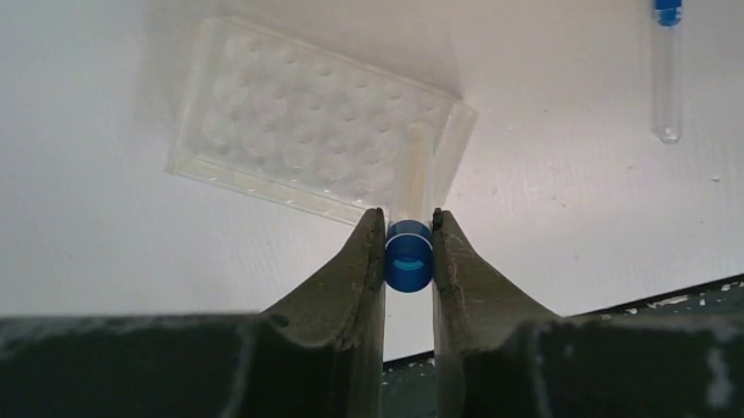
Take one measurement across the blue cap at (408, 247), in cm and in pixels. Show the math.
True size ≈ 1.9 cm
Edge pixels: (408, 220), (408, 292)
Apparent size = 292 − 220 = 72 px
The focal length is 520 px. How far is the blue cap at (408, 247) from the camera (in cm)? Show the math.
Distance = focal length × true size / apparent size = 520 × 1.9 / 72 = 13.7 cm
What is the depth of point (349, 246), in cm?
11.4
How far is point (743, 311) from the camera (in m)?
0.340
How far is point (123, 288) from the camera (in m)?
0.295
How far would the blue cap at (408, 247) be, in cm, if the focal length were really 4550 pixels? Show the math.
Distance = focal length × true size / apparent size = 4550 × 1.9 / 72 = 120.1 cm
